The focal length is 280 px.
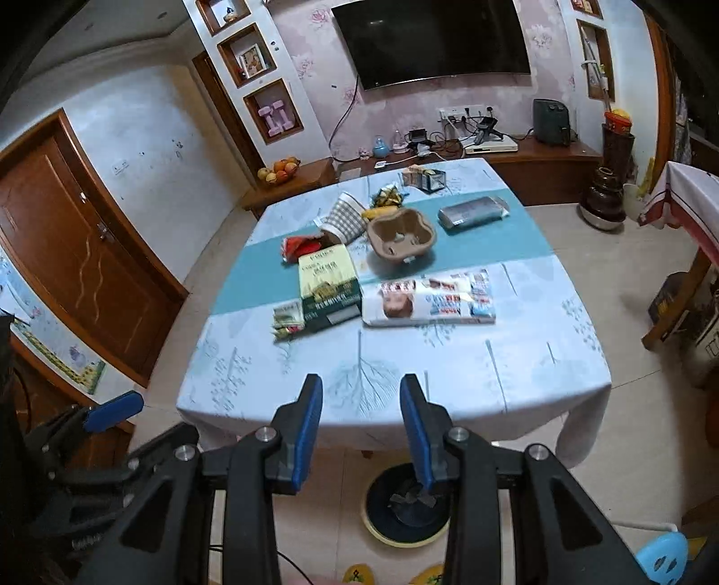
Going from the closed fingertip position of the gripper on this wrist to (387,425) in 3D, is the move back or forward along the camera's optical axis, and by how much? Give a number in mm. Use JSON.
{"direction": "forward", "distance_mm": 157}

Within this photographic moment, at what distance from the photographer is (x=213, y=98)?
2129 millimetres

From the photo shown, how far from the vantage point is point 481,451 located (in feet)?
0.220

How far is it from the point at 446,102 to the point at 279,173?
1.115 m

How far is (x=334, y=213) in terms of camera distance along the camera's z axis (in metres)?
0.482

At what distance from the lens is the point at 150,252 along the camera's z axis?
1.621 metres

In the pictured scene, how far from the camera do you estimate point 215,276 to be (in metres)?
2.012

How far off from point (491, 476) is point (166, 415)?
1.783 metres

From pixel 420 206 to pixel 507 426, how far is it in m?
0.435

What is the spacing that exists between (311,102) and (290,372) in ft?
5.603

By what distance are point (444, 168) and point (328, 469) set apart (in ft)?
3.317

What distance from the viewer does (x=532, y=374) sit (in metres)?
0.259

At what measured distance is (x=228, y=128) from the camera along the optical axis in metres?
2.487

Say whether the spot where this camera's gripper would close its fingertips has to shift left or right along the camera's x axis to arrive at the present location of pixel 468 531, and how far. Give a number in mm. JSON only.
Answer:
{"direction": "right", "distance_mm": 23}

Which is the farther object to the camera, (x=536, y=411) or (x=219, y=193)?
(x=219, y=193)

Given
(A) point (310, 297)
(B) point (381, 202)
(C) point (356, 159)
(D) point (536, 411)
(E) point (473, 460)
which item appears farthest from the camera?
(C) point (356, 159)

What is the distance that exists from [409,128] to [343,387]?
171.4 centimetres

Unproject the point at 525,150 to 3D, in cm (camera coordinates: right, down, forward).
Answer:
(95.2, -92.9, 118.6)

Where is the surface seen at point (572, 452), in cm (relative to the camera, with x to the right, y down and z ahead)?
(33.9, 22.8, 29.7)

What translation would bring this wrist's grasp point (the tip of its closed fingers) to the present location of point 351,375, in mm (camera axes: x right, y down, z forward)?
(-13, 45, 204)

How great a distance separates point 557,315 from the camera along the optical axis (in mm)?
288

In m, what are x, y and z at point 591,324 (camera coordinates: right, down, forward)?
(0.295, 0.018, 0.260)

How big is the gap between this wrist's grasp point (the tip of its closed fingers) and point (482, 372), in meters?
0.207

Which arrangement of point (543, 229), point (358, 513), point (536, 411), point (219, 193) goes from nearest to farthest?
1. point (536, 411)
2. point (358, 513)
3. point (543, 229)
4. point (219, 193)

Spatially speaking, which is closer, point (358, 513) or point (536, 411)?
point (536, 411)

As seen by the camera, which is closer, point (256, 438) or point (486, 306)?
point (256, 438)

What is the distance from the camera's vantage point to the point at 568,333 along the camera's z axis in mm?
268
